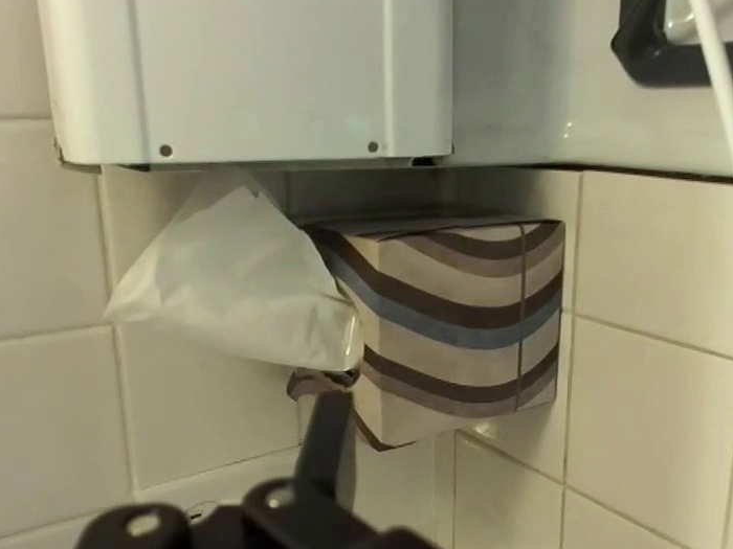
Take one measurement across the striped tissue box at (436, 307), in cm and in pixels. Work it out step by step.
Physical span ≈ 11.1 cm
Edges: (435, 229), (440, 431)
Span in pixels = √((440 − 435)² + (431 − 229)²) = 202 px
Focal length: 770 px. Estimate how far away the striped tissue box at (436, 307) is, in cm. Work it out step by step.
Distance from the camera = focal length × physical span / span in pixels = 770 × 11.1 / 202 = 42.3 cm
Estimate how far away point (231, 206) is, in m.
0.365
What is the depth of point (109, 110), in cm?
29.5
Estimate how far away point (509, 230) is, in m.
0.409
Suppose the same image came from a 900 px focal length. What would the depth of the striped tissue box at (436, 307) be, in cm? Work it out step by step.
Distance from the camera = focal length × physical span / span in pixels = 900 × 11.1 / 202 = 49.5 cm
